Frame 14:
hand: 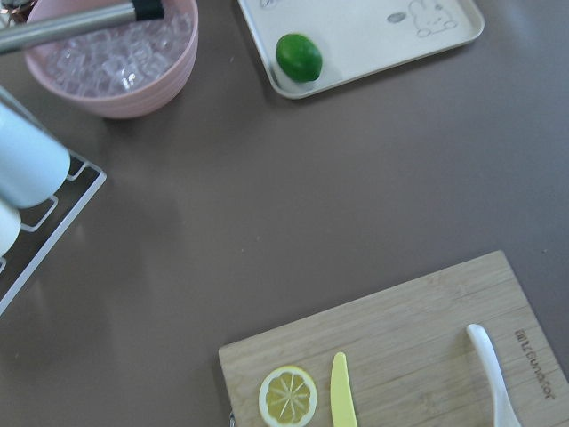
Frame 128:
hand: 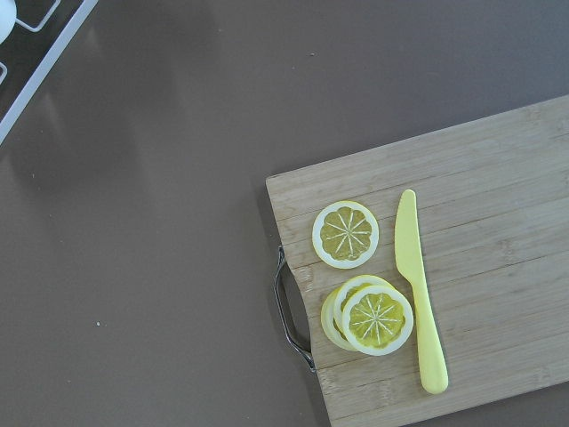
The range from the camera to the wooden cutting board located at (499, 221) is 359 mm.
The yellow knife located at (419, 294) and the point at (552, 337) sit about 121 mm from each other.
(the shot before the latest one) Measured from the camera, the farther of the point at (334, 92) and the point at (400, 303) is the point at (334, 92).
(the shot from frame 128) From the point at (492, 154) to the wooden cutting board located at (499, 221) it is 60 mm.
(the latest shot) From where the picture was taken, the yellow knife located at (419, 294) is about 352 mm away.
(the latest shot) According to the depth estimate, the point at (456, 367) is 354 mm from the camera.
